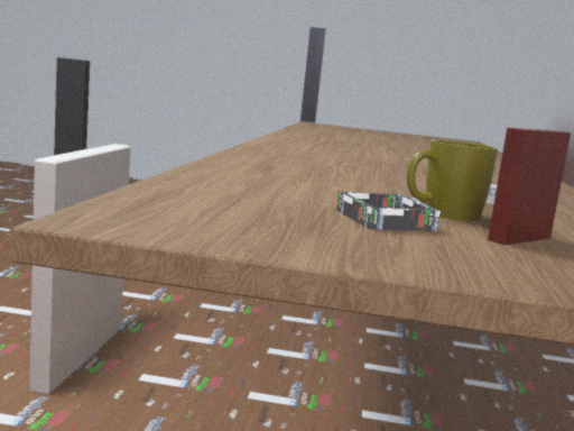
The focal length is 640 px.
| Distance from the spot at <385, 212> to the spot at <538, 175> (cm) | 16.4 centimeters |
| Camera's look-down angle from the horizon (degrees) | 12 degrees |
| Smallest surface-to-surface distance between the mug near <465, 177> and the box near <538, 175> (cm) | 6.2 centimeters |
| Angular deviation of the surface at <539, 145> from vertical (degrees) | 0 degrees |
